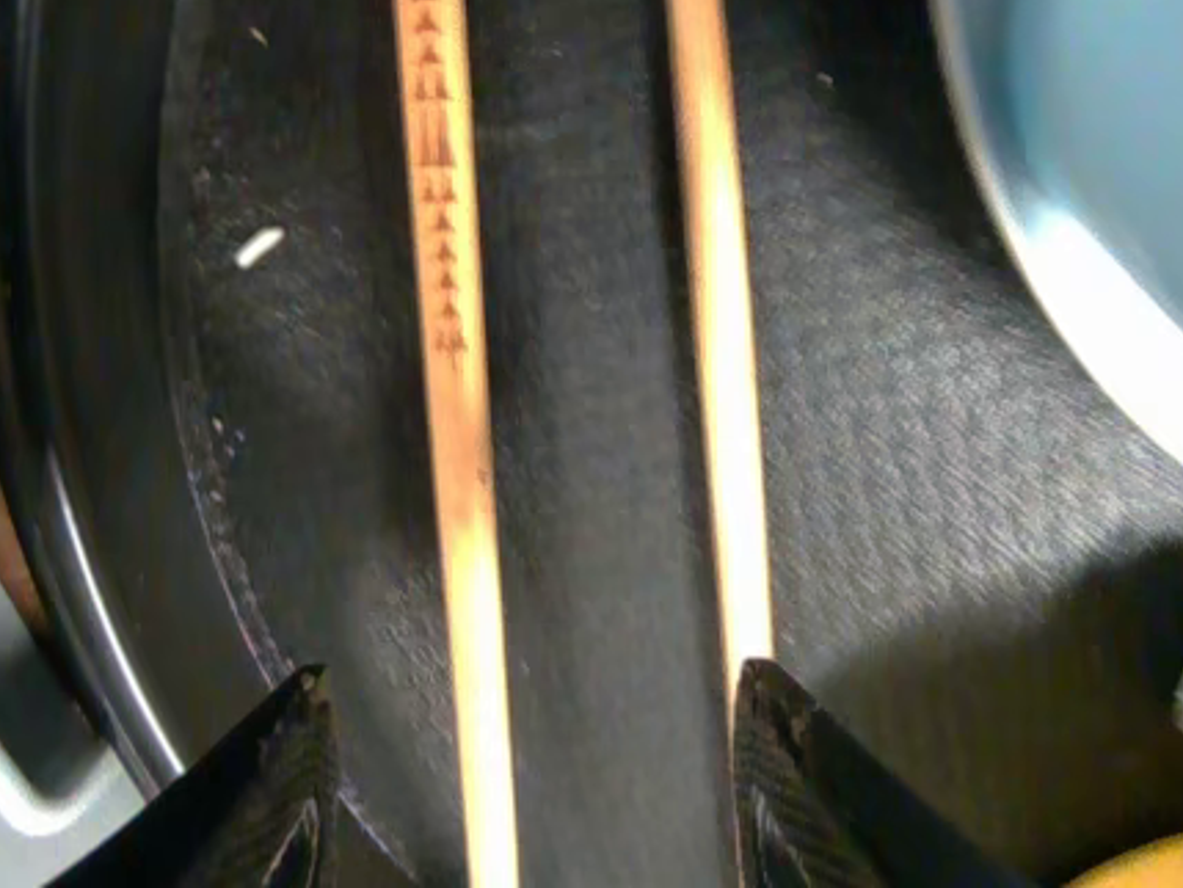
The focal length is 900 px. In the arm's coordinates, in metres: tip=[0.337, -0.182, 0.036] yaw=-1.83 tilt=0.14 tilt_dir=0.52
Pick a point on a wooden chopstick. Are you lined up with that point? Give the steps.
Wooden chopstick: pixel (464, 597)
Where the gripper would land: (565, 519)
Gap right in the picture ≈ -0.013 m
Gap up in the picture ≈ -0.009 m
Picture right, in the arm's axes = (cos(yaw), sin(yaw)) = (cos(-1.83), sin(-1.83)) = (-0.256, -0.967)
Picture up, in the arm's axes = (-sin(yaw), cos(yaw)) = (0.967, -0.256)
Move = gap right * picture right + gap up * picture up = -0.013 * (-0.256, -0.967) + (-0.009) * (0.967, -0.256) = (-0.005, 0.015) m
New position = tip + move = (0.337, -0.182) + (-0.005, 0.015) = (0.332, -0.167) m
Length of the move = sqrt((-0.005)^2 + 0.015^2) = 0.016 m
Lined up (within 0.02 m)? 0.016 < 0.02, so yes
